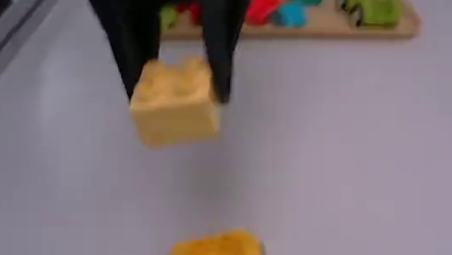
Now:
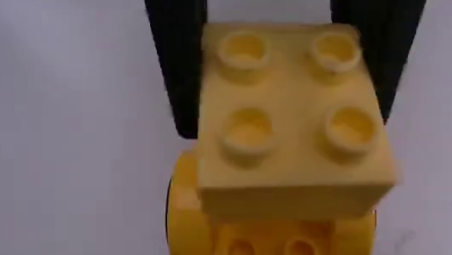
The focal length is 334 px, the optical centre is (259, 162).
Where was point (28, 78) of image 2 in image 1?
[87, 206]
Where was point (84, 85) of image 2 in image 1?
[122, 211]
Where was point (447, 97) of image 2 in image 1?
[342, 222]
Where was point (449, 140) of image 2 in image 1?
[339, 251]
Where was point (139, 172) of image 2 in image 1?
out of view
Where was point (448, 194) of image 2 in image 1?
out of view
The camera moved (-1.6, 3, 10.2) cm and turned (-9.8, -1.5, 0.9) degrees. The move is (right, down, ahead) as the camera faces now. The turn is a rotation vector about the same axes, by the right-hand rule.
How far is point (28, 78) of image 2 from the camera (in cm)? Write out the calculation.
In image 1: (87, 206)
Lens distortion: small
Without the rotation = (87, 206) rotated by (9.8, 1.5, -0.9) degrees = (100, 151)
Disparity in y = 151 − 78 = 73 px
Pixels from centre = 151 − 162 = -11 px
Depth = (focal length × move down − pixels from centre × move ahead) ÷ disparity = (334 × 3 − (-11) × 10.2) ÷ 73 = (1002 − (-112.2)) ÷ 73 = 1114.2 ÷ 73 = 15.3 cm
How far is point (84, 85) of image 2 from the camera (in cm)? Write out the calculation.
In image 1: (122, 211)
Lens distortion: small
Without the rotation = (122, 211) rotated by (9.8, 1.5, -0.9) degrees = (134, 155)
Disparity in y = 155 − 85 = 70 px
Pixels from centre = 155 − 162 = -7 px
Depth = (focal length × move down − pixels from centre × move ahead) ÷ disparity = (334 × 3 − (-7) × 10.2) ÷ 70 = (1002 − (-71.4)) ÷ 70 = 1073.4 ÷ 70 = 15.3 cm
